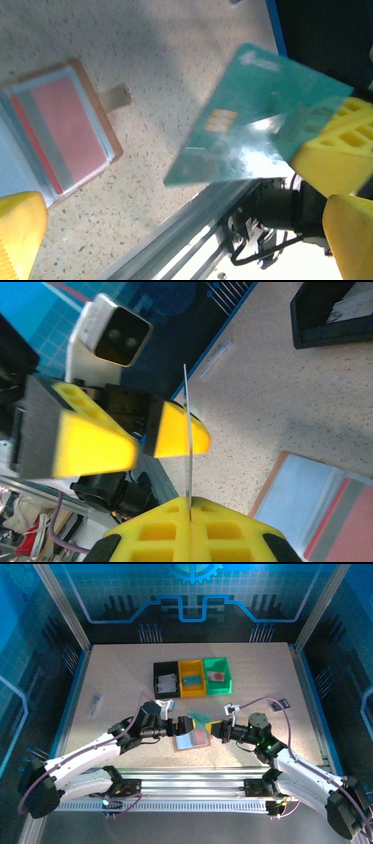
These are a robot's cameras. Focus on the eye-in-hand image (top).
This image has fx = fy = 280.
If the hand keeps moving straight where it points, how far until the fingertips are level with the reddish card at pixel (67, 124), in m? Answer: Looks like 0.135m.
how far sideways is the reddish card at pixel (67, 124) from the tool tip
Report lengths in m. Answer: I'd say 0.098m to the left.
